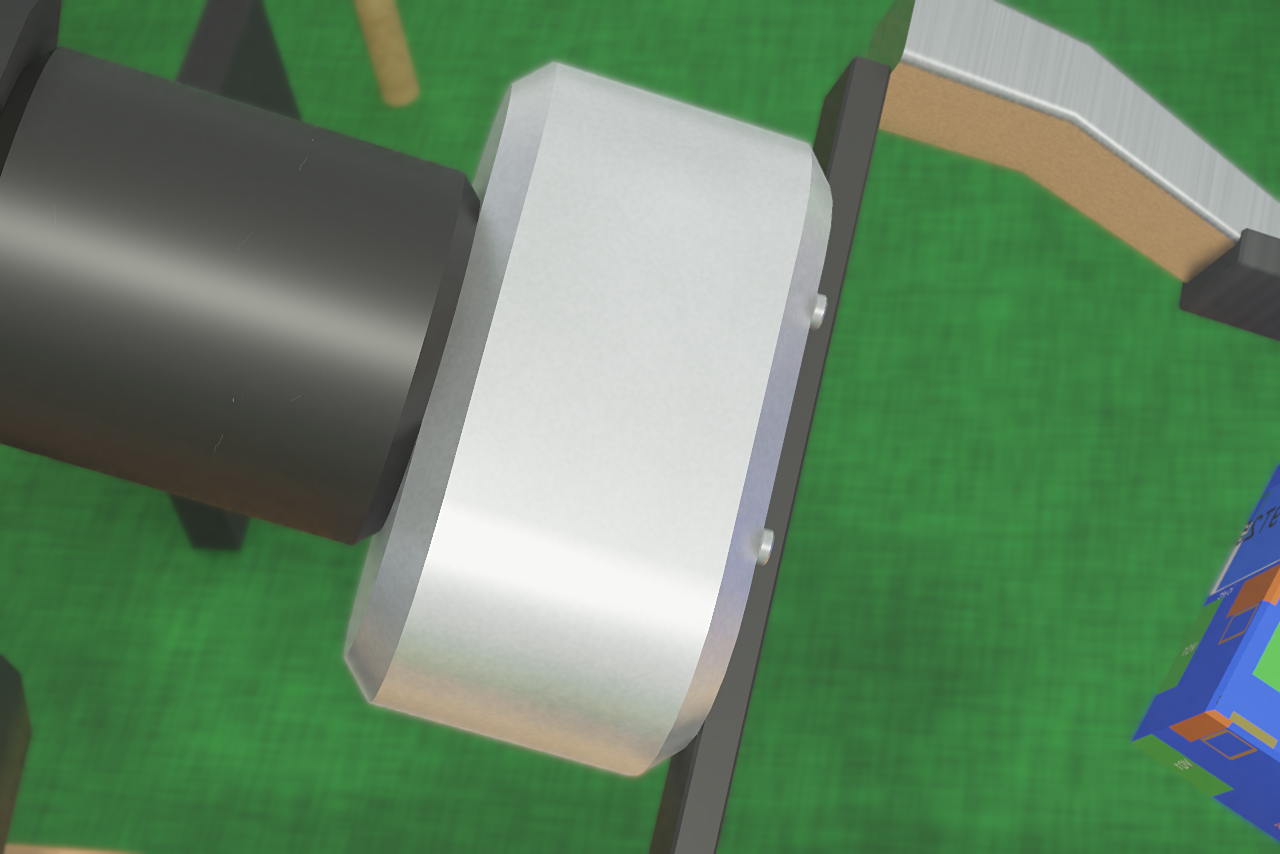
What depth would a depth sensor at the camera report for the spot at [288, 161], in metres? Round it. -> 0.33 meters.
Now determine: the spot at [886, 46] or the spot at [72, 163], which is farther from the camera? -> The spot at [886, 46].
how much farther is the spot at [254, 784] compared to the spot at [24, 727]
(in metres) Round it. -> 1.06 meters.
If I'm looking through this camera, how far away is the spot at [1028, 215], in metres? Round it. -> 1.76 meters.
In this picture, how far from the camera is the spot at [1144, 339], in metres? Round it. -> 1.67 meters.
